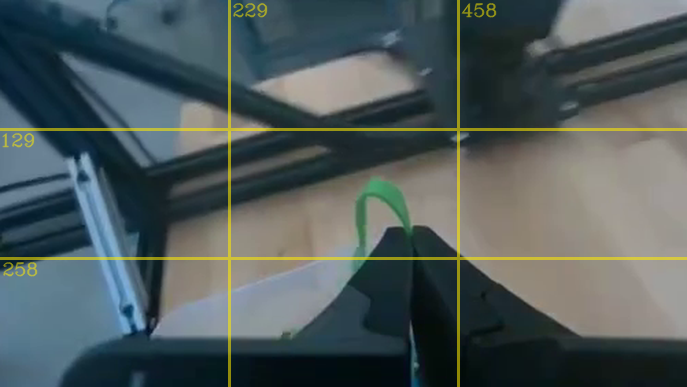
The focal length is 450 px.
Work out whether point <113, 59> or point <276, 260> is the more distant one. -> point <276, 260>
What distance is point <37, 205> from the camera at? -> 18.1 inches
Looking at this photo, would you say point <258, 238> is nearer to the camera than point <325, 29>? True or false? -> true
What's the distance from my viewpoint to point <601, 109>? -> 16.7 inches
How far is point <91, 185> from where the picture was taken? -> 14.3 inches
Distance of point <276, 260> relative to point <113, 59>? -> 7.8 inches
